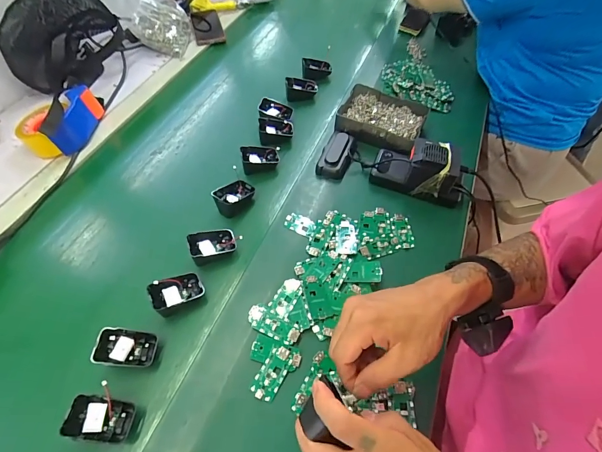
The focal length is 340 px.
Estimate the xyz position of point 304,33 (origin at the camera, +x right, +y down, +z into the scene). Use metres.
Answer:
(0.011, -0.626, 1.117)

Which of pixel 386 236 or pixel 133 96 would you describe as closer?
pixel 386 236

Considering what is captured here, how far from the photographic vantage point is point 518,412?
0.357 metres

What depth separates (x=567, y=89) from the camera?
0.709 meters

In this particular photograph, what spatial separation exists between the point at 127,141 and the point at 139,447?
0.616m

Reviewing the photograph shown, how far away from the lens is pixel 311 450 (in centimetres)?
26.9

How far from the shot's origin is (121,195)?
2.440ft

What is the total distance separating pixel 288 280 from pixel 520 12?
670 mm

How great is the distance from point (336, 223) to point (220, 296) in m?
0.213

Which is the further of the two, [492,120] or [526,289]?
[492,120]

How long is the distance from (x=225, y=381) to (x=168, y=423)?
0.077 meters

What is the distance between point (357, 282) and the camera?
1.626 feet

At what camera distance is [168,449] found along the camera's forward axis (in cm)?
38.9

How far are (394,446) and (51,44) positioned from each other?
1.000 m

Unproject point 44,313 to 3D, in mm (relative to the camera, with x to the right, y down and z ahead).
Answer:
(-432, 148, 580)

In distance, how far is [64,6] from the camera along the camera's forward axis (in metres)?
0.756

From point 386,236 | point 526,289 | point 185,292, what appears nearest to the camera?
point 526,289

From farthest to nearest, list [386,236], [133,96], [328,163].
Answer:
1. [133,96]
2. [328,163]
3. [386,236]

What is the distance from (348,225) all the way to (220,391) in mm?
302

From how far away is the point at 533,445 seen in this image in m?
0.326

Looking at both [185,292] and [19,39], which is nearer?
[185,292]

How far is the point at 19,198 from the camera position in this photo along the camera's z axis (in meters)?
0.601

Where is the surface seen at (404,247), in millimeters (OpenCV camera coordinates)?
(165, 34, 544)
